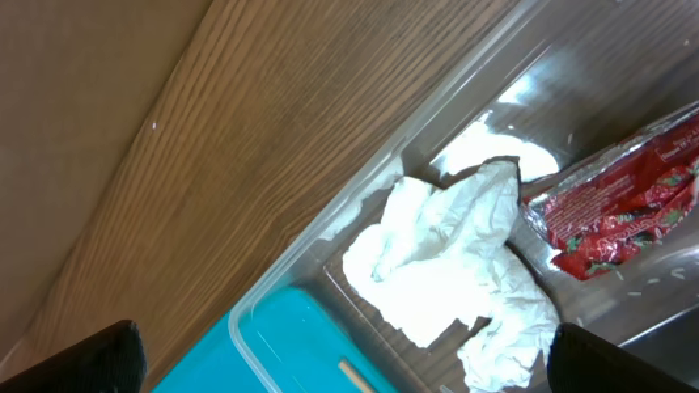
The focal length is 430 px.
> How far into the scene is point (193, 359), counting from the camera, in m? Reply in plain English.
Point (193, 359) lies at roughly 0.409 m from the camera.
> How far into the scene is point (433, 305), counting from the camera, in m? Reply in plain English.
Point (433, 305) lies at roughly 0.275 m from the camera.
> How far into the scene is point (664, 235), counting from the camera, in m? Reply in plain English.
Point (664, 235) lies at roughly 0.232 m from the camera.
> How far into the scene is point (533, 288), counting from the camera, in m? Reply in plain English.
Point (533, 288) lies at roughly 0.254 m from the camera.
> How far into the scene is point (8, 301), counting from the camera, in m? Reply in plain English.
Point (8, 301) lies at roughly 0.468 m from the camera.
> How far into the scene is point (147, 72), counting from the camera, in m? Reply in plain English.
Point (147, 72) lies at roughly 0.332 m from the camera.
